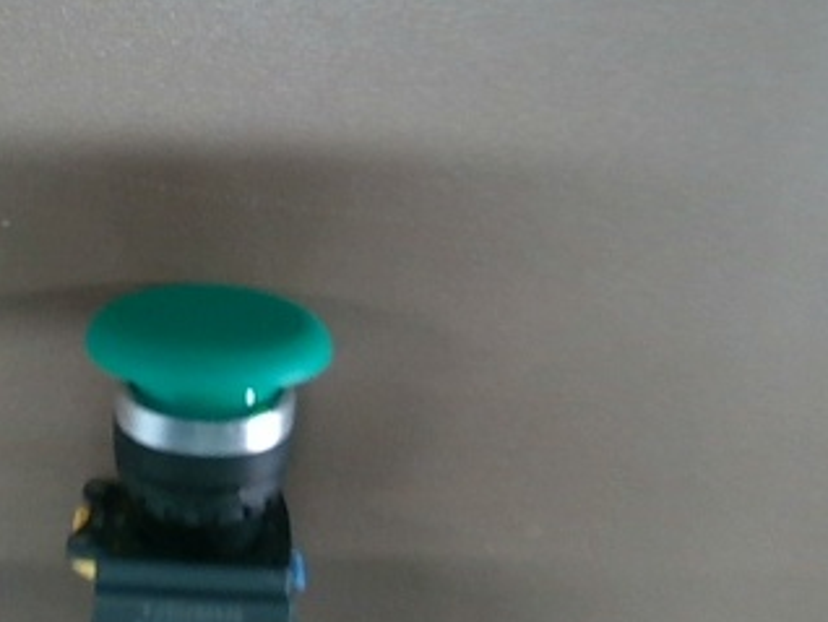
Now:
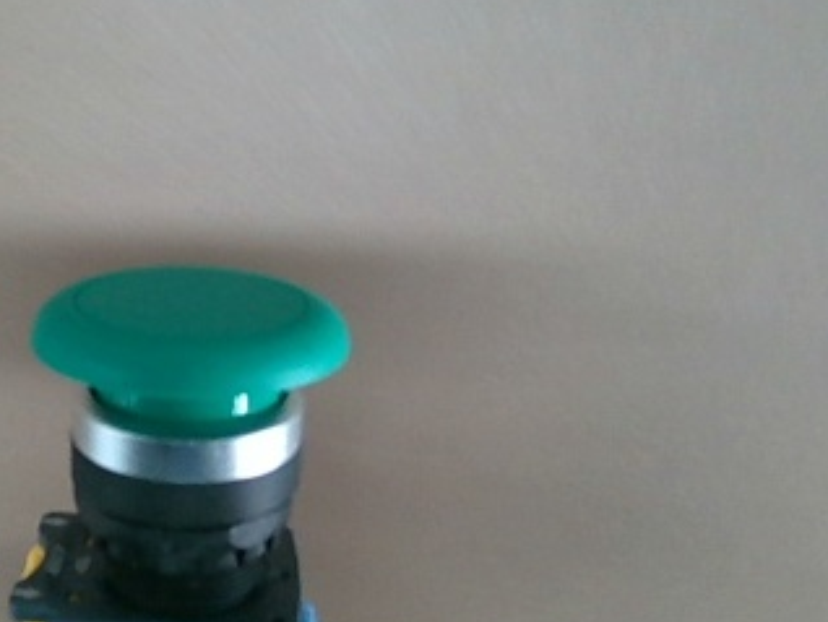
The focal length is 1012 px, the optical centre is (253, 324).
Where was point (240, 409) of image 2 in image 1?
moved
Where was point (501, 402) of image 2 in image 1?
[267, 103]
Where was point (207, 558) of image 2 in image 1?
moved
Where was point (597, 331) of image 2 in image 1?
[398, 1]
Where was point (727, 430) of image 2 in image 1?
[577, 145]
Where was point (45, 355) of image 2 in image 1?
moved
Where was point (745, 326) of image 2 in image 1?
out of view
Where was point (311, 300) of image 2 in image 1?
moved
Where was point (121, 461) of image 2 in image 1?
moved
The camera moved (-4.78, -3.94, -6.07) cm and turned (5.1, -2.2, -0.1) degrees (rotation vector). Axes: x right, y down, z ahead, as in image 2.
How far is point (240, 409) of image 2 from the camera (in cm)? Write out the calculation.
In image 1: it moved, so can't triangulate
Estimated depth ≈ 12.0 cm
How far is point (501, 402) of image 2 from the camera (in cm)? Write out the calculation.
In image 1: (267, 103)
Lens distortion: small
With the camera's turn undone = (267, 103) rotated by (-5.1, 2.2, 0.1) degrees = (306, 196)
Shift in y = 196 - 402 = -206 px
Pixels from centre = 196 - 324 = -128 px
Depth = (focal length × move down - pixels from centre × move ahead) / shift = (1012 × (-3.94) - (-128) × (-6.07)) / (-206) = (-3987.28 - 776.96) / (-206) = -4764.24 / (-206) = 23.1 cm
